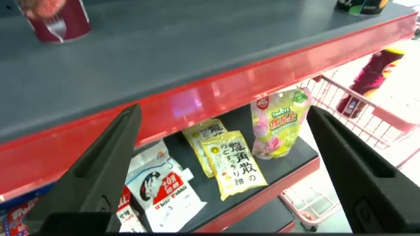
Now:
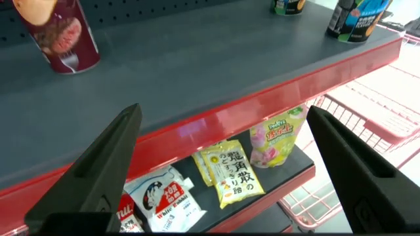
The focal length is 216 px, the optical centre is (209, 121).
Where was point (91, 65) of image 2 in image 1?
[81, 34]
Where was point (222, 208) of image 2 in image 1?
[223, 199]
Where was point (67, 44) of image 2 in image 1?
[53, 7]
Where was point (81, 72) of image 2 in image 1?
[69, 41]
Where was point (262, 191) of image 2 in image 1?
[265, 183]
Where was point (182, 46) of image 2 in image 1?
[180, 19]
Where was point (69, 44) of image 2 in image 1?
[55, 8]
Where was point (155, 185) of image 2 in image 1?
[153, 175]
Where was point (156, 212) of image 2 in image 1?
[154, 202]
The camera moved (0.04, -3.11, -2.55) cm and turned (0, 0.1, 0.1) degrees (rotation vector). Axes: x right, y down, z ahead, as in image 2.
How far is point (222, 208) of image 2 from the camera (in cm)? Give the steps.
Match in image 1: (223, 199)
Lens distortion: small
With the camera's turn undone = (223, 199) rotated by (0, -0.1, -0.1) degrees = (223, 199)
Parallax in y = 199 - 208 = -9 px, too small to triangulate
Depth by eye ≈ 56.8 cm
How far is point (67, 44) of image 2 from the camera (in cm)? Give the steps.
Match in image 1: (53, 7)
Lens distortion: small
With the camera's turn undone = (53, 7) rotated by (0, -0.1, -0.1) degrees = (52, 7)
Parallax in y = 7 - 44 = -37 px
Pixels from centre = 7 - 121 = -114 px
Depth = (focal length · move down - pixels from centre · move ahead) / parallax = (216 · (-3.11) - (-114) · (-2.55)) / (-37) = (-671.76 - 290.7) / (-37) = -962.46 / (-37) = 26.0 cm
